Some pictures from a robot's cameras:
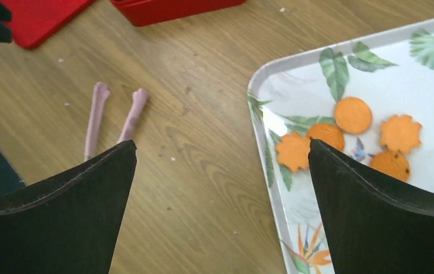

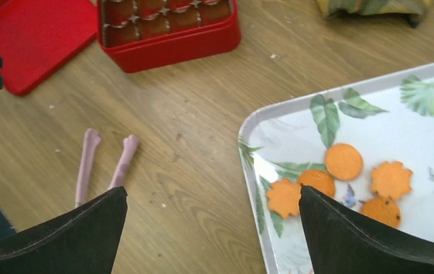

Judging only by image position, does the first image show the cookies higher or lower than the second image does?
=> Higher.
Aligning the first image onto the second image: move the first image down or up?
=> Down.
